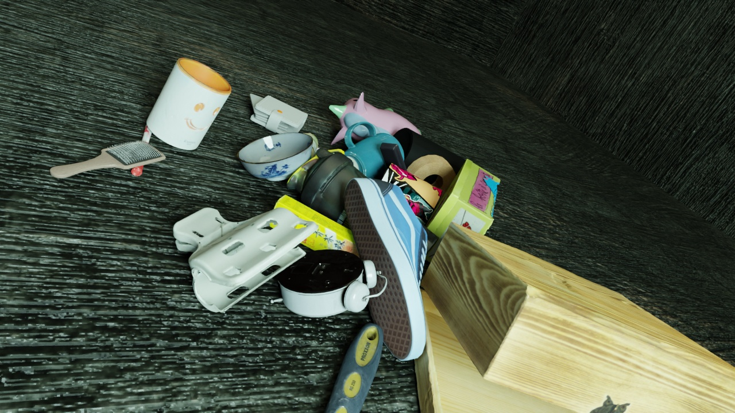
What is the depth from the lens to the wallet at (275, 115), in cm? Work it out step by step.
Edge pixels: (249, 96), (304, 123)
Actual size parallel to the image plane ≈ 11.5 cm
Apparent size = √((304 - 249)² + (123 - 96)²) = 61 px
Focal length ≈ 530 px
Distance from the camera = focal length × actual size / apparent size = 530 × 11.5 / 61 = 99.9 cm
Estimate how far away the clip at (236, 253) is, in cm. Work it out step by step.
Edge pixels: (173, 229), (317, 229)
Actual size parallel to the image plane ≈ 15.4 cm
Apparent size = 317 - 173 = 144 px
Distance from the camera = focal length × actual size / apparent size = 530 × 15.4 / 144 = 56.7 cm
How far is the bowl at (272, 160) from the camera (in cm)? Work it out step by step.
Edge pixels: (238, 159), (318, 143)
Actual size parallel to the image plane ≈ 12.3 cm
Apparent size = √((318 - 238)² + (159 - 143)²) = 82 px
Distance from the camera = focal length × actual size / apparent size = 530 × 12.3 / 82 = 79.5 cm
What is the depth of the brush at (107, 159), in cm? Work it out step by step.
Edge pixels: (49, 172), (157, 149)
Actual size parallel to the image plane ≈ 13.3 cm
Apparent size = √((157 - 49)² + (172 - 149)²) = 110 px
Distance from the camera = focal length × actual size / apparent size = 530 × 13.3 / 110 = 64.1 cm
